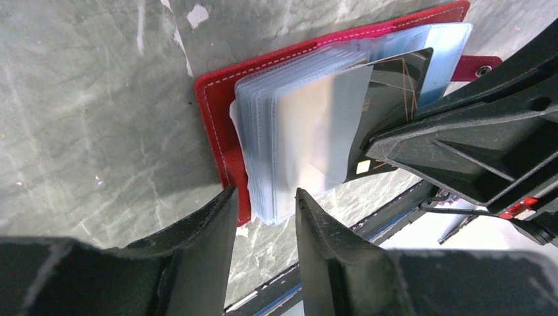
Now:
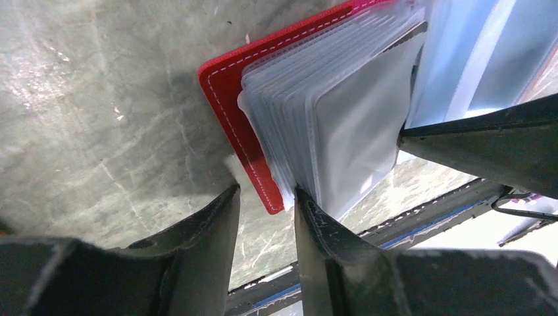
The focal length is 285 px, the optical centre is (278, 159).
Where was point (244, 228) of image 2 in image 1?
hidden
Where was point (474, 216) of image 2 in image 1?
[411, 222]
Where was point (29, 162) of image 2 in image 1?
[13, 231]
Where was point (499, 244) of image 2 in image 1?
[439, 242]
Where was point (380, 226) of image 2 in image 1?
hidden
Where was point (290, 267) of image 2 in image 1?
[255, 292]
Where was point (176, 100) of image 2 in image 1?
[148, 164]
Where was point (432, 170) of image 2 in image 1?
[367, 188]
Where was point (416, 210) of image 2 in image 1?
[360, 224]
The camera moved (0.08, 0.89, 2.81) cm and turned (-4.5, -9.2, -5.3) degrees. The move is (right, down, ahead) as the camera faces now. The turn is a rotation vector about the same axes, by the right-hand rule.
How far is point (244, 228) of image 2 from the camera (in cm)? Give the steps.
In image 1: hidden, so can't triangulate
Depth ≈ 18.3 cm
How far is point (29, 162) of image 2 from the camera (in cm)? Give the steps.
In image 1: (13, 231)
Lens distortion: small
Corrected for the turn = (13, 231) rotated by (4.5, 9.2, 5.3) degrees = (87, 181)
Disparity in x = 87 - 29 = 58 px
Pixels from centre = 87 - 278 = -191 px
Depth = (focal length * move right - pixels from centre * move ahead) / disparity = (285 * 0.08 - (-191) * 2.81) / 58 = (22.8 - (-536.71)) / 58 = 559.51 / 58 = 9.6 cm
